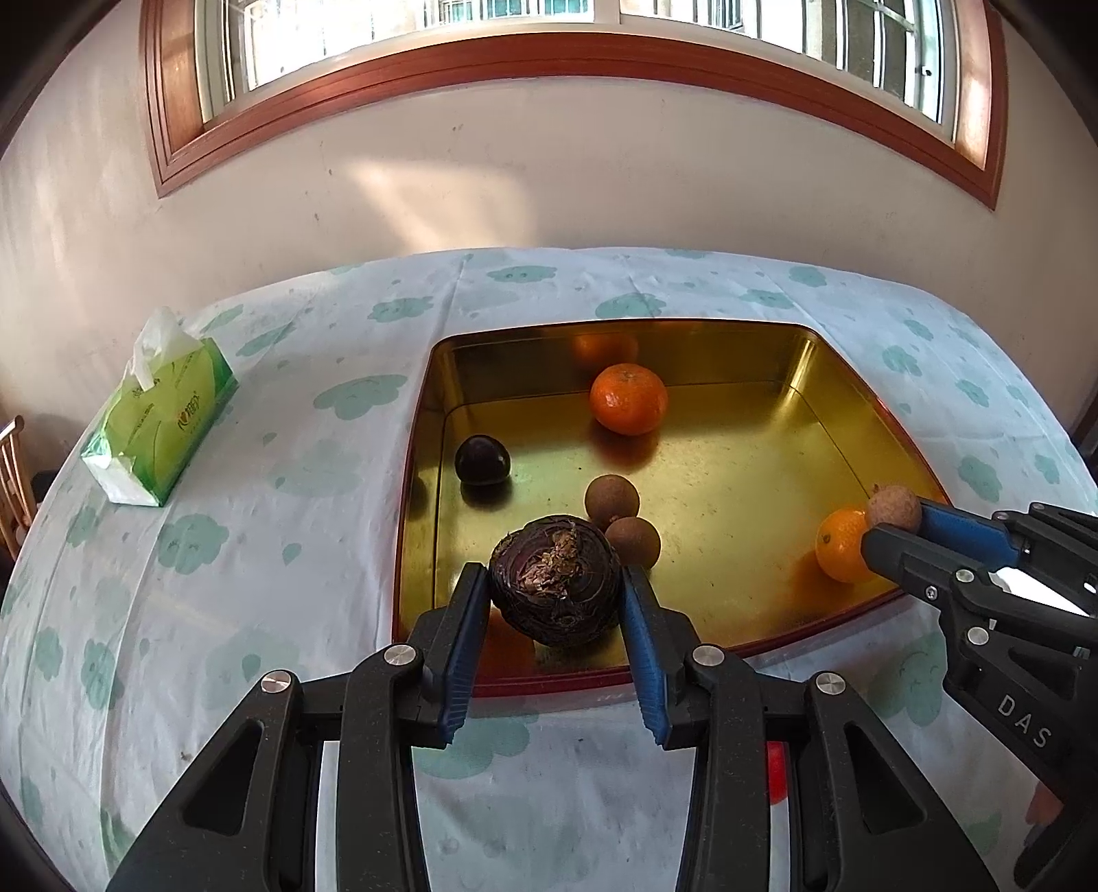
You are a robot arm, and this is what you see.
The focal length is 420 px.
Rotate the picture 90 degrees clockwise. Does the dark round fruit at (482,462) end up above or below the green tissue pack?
below

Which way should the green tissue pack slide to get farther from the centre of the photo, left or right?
left

